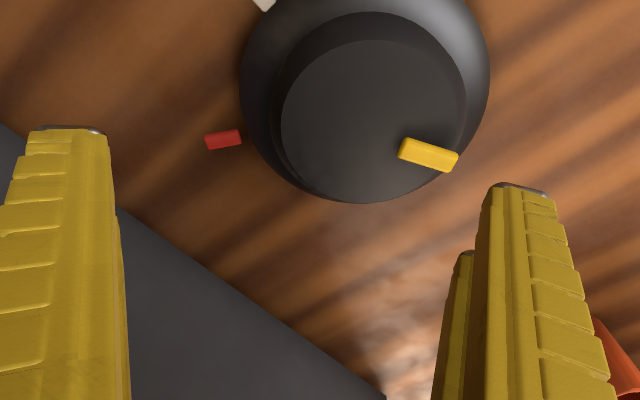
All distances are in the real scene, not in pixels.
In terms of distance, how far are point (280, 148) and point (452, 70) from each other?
8.0cm

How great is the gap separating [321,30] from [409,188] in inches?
3.18

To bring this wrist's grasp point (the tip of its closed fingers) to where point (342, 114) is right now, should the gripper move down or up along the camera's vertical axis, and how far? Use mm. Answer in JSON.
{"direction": "up", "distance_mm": 38}

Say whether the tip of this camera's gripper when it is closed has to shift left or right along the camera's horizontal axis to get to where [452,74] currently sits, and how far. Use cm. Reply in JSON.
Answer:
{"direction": "right", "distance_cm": 6.1}

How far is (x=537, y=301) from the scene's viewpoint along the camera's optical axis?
0.09 m

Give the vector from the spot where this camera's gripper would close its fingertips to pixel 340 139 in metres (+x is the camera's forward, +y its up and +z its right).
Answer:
(0.032, 0.029, 0.016)

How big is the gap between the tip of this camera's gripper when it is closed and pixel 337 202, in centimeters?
10.8

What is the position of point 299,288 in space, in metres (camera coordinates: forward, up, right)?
(0.295, -0.063, -0.015)

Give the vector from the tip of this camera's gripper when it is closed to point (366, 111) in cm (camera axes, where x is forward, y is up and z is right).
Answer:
(2.5, 3.9, 2.6)

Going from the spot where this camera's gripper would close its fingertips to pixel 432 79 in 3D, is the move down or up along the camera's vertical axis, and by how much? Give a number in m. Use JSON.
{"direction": "up", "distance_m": 0.051}

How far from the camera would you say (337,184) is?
0.637 feet

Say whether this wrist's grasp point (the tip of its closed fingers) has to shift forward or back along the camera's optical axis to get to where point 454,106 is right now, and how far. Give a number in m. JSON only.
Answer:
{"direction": "forward", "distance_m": 0.027}

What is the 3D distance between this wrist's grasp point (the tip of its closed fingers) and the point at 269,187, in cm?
10.4

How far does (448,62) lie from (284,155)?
0.08 m

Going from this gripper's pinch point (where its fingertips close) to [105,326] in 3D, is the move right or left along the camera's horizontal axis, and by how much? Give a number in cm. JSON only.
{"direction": "left", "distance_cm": 2.9}

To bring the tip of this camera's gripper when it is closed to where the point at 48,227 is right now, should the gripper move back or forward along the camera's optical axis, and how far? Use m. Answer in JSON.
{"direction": "back", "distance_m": 0.061}

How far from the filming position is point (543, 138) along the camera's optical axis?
0.744 ft

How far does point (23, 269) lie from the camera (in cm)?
7.6

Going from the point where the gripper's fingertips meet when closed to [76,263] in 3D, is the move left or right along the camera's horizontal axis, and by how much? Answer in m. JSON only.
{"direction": "left", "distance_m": 0.039}

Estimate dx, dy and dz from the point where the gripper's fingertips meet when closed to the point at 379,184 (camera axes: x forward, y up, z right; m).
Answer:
(0.046, 0.010, 0.035)
